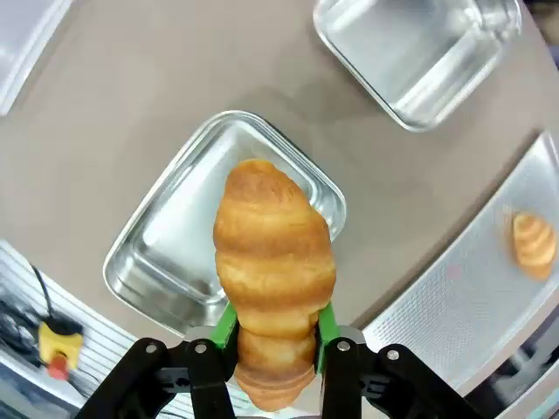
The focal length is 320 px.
Determine the distance from the bread at (272, 253) to the spot at pixel (520, 42). Measure in mm. -> 364 millimetres
I'd like to know the distance between the container at (166, 253) and the spot at pixel (297, 116). Measure in mm. -> 172 millimetres
the depth at the bread at (272, 253)? Measure in mm. -> 112 millimetres
The container at (166, 253) is how far from the camera? Measure in mm. -> 284 millimetres
Which of these is closer to the viewer: the spot at pixel (265, 124) or the spot at pixel (51, 192)? -> the spot at pixel (265, 124)
The spot at pixel (268, 51) or the spot at pixel (58, 252): which one is farther away from the camera? -> the spot at pixel (58, 252)
Q: distance between the spot at pixel (265, 124) and the spot at pixel (268, 51)? Measure in mm. -> 82 millimetres
